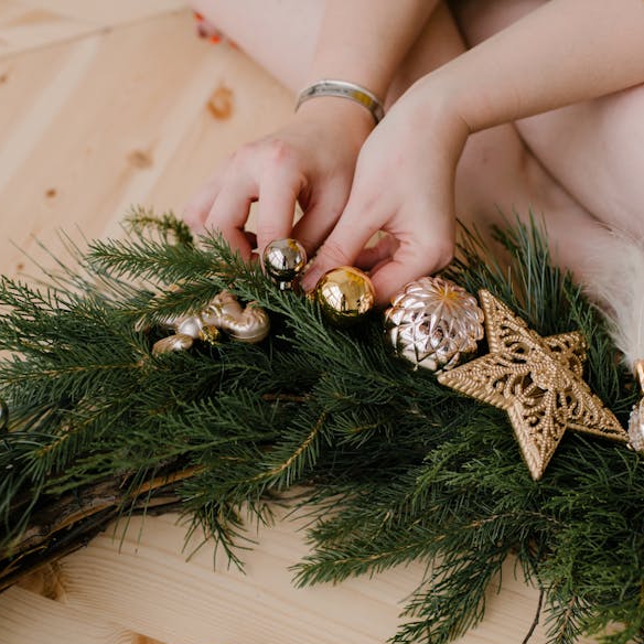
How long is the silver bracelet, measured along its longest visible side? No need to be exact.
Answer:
6 cm.
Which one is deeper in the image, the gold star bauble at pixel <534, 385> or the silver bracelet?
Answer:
The silver bracelet.
